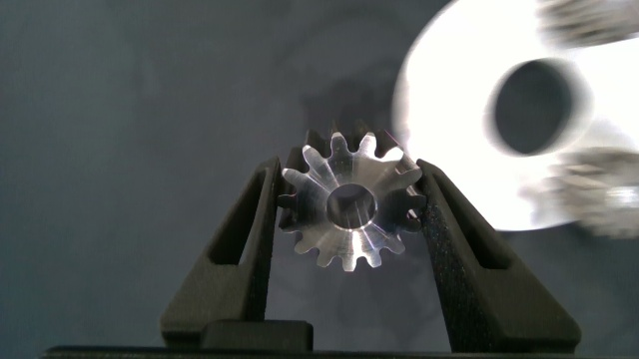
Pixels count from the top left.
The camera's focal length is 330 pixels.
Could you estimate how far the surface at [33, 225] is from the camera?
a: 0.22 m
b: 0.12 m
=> a
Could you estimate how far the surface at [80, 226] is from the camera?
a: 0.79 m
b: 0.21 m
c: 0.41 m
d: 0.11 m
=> b
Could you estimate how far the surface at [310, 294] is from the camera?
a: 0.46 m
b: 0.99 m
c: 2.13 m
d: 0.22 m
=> d
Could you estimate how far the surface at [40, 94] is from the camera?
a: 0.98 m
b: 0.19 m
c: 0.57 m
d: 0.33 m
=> b
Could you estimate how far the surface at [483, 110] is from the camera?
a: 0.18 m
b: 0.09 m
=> a
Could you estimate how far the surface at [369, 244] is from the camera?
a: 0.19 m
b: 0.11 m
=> b
